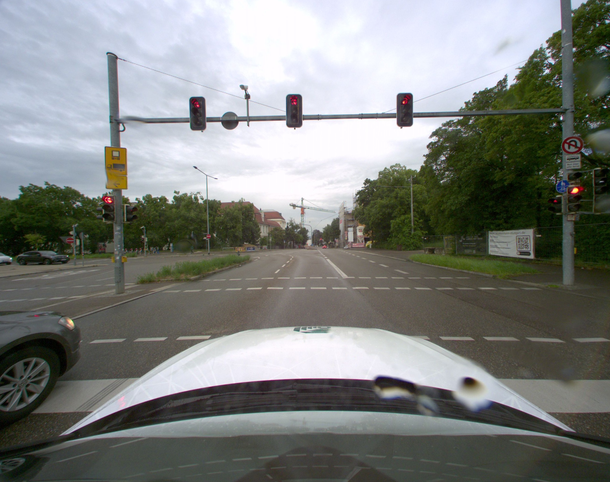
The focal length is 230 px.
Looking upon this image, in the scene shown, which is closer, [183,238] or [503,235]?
[503,235]

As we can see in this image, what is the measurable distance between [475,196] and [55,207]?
61555mm

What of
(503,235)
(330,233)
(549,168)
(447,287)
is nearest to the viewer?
(447,287)

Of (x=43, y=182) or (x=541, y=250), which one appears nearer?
(x=541, y=250)

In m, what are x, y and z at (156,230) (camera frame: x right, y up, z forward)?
(-37.98, 2.38, 56.75)

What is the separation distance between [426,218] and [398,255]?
19840 mm

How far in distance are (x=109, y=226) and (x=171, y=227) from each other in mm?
13247

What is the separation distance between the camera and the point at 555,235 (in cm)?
1441

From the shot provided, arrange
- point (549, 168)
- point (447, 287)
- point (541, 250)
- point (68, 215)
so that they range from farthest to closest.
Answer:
point (68, 215)
point (541, 250)
point (549, 168)
point (447, 287)

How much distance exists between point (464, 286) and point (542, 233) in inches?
537

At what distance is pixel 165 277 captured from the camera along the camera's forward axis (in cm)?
1021

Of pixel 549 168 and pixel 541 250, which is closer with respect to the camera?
pixel 549 168

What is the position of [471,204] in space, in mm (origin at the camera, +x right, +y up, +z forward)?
(12578, 2665, 17663)

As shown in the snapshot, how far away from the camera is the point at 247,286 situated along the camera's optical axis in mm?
8045

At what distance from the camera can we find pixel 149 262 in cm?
2337

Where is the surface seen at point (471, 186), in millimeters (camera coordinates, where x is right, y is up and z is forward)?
(10377, 3365, 14556)

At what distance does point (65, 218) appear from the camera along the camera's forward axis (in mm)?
42384

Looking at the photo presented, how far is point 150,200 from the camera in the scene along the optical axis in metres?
49.4

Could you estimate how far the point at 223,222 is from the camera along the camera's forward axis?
49658 millimetres

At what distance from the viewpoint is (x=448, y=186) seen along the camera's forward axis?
18551 millimetres

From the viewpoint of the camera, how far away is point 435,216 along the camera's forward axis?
67.3 feet

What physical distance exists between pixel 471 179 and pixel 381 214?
73.5ft

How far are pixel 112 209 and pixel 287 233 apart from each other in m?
46.6
